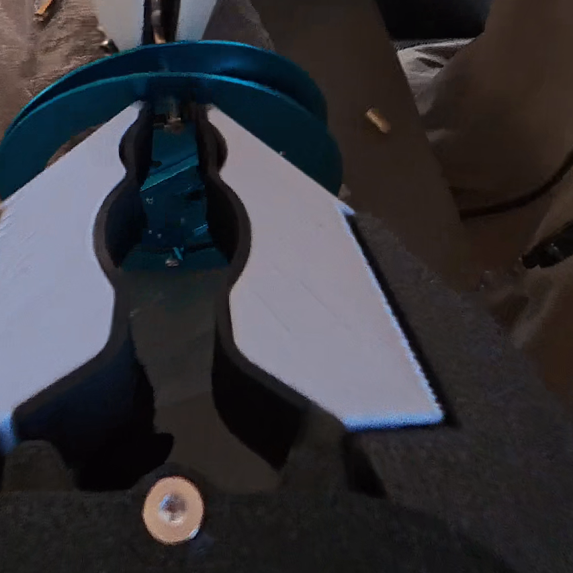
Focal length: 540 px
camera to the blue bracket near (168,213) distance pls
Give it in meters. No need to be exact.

0.19 m.

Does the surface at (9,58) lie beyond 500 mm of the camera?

No.

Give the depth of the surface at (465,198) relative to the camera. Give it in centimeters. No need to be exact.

37 cm.

